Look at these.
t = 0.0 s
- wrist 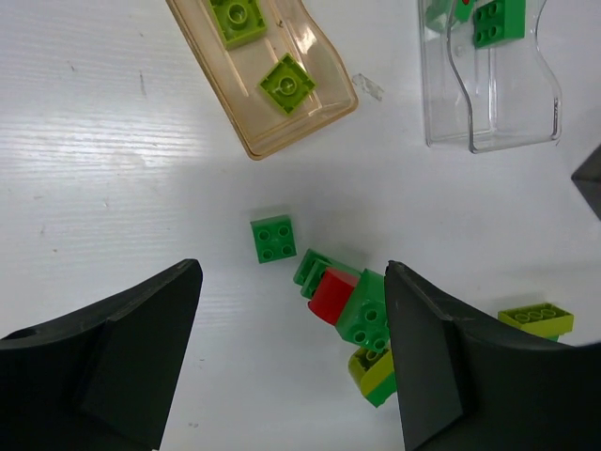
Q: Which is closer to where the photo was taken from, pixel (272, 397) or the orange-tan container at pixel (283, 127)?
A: orange-tan container at pixel (283, 127)
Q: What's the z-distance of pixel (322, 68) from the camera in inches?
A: 11.5
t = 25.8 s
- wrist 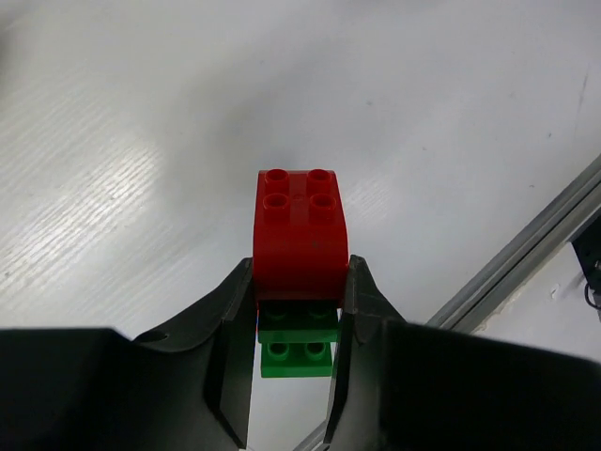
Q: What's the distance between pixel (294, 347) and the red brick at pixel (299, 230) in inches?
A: 2.0
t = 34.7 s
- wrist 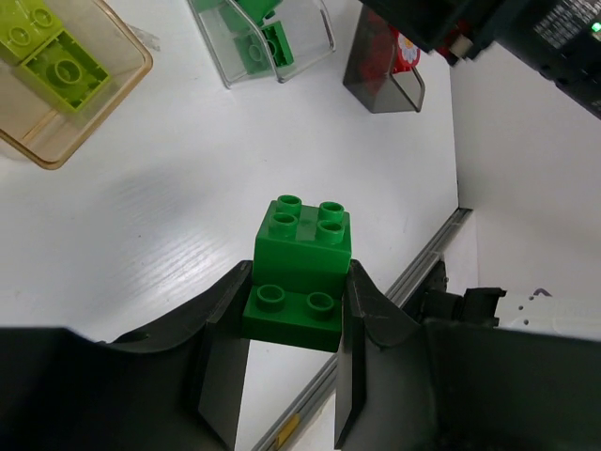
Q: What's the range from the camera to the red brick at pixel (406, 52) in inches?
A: 16.0
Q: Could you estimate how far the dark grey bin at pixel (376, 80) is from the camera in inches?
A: 15.6
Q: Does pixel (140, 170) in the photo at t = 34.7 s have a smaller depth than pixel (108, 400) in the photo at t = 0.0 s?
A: No.
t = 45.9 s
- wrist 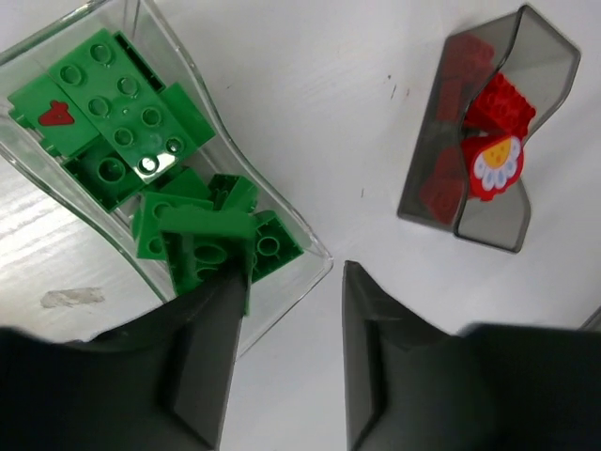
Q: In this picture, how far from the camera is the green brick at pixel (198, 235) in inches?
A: 5.0
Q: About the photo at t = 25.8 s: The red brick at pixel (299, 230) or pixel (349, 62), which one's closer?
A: red brick at pixel (299, 230)
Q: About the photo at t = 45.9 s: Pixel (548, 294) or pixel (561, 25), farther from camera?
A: pixel (548, 294)
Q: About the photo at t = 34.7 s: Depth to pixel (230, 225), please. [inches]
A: 12.8
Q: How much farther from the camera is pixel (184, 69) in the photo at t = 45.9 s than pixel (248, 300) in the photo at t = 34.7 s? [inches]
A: 3.6
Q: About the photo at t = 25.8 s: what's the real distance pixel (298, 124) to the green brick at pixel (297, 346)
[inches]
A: 6.8
